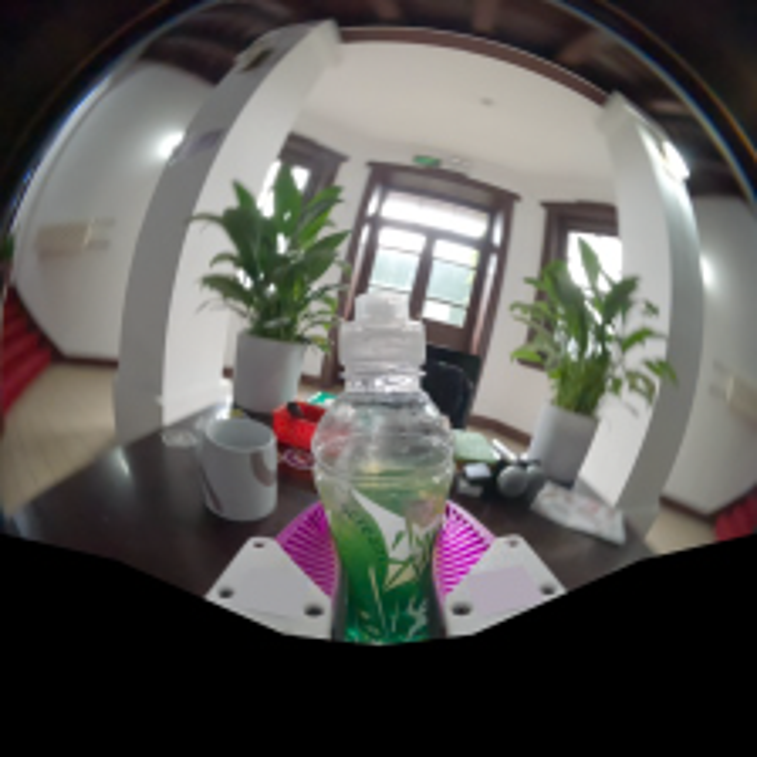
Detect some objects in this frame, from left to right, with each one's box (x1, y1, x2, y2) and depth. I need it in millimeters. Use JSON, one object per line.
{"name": "potted green plant", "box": [193, 166, 348, 412], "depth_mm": 479}
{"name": "white mug", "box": [199, 419, 277, 520], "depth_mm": 256}
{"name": "red object", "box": [274, 402, 324, 449], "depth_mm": 466}
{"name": "black chair", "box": [422, 345, 480, 429], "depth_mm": 1019}
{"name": "dark gray round object", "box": [497, 466, 527, 497], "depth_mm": 427}
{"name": "dark gray round object", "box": [527, 463, 547, 490], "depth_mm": 442}
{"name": "white paper packet", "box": [531, 483, 625, 544], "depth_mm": 439}

